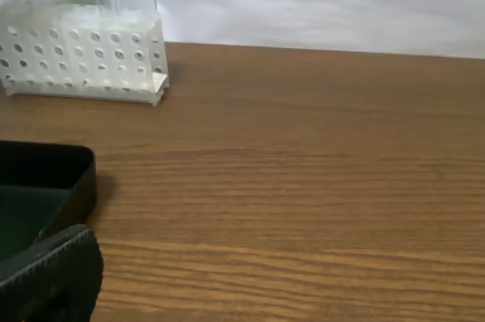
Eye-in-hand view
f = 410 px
Which way must you shift to be aligned with the white perforated rack located at <74, 50>: left or right? Reply in plain English.
To reach the white perforated rack located at <74, 50>, the hand has to go left.
Robot self-check: advance 60cm in gripper direction; still short of the white perforated rack located at <74, 50>? (Y/N)
N
